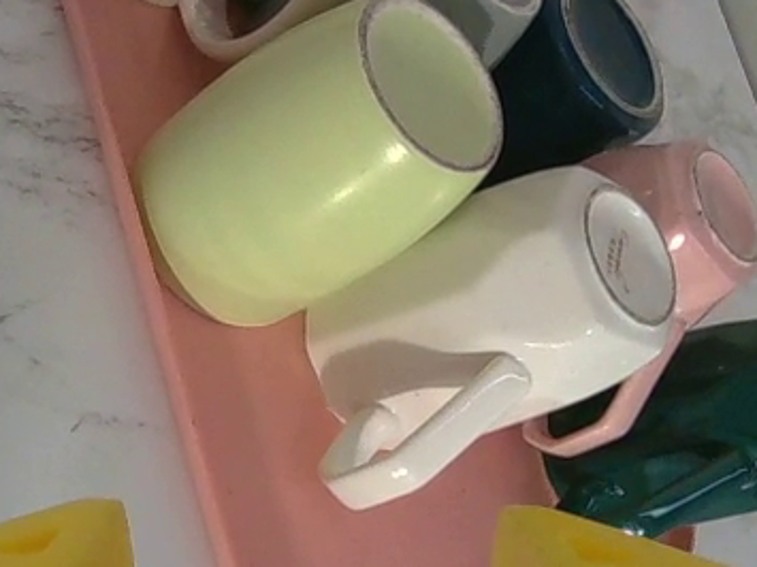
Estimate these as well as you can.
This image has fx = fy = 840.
Question: Putting the pink mug @ (696,195) into the spot the green mug @ (344,139) currently occupies means moving it which way in the image, left or right?
Answer: left

Question: When a scanner sweeps this picture from top to bottom, does it reach the pink mug @ (696,195) later than the white mug @ (534,299)?
Answer: no

Question: A horizontal line sweeps down the photo from the top edge. Which of the pink mug @ (696,195) or the white mug @ (534,299) does it touch first?
Answer: the pink mug

Question: If the photo were rotated 90 degrees clockwise, would the white mug @ (534,299) appear below or above the green mug @ (344,139)?
Answer: below

Question: Does moving the white mug @ (534,299) leftward, as the camera sees it, eat into the gap between it and the pink mug @ (696,195)?
Answer: no

